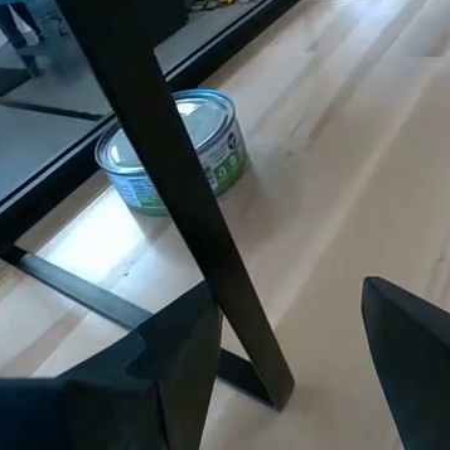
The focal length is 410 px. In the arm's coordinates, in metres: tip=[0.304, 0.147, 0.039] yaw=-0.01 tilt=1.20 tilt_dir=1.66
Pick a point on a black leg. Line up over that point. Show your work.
Black leg: at (185, 198)
Spot straight below the gripper: (327, 387)
Error right in the picture ~ -0.014 m
Error up in the picture ~ -0.007 m (measured in the arm's xy plane; from this camera angle, the point appears above the landing spot)
Picture right, in the arm's axes = (cos(yaw), sin(yaw)) = (cos(-0.01), sin(-0.01)) = (1.000, -0.010)
Picture up, in the arm's axes = (-sin(yaw), cos(yaw)) = (0.010, 1.000)
Move = error right * picture right + error up * picture up = -0.014 * (1.000, -0.010) + (-0.007) * (0.010, 1.000) = (-0.014, -0.007) m
Target = tip + move = (0.304, 0.147) + (-0.014, -0.007) = (0.290, 0.140) m
Length of the move = sqrt((-0.014)**2 + (-0.007)**2) = 0.016 m
Lined up to begin with (within 0.02 m)? 0.016 < 0.02, so yes
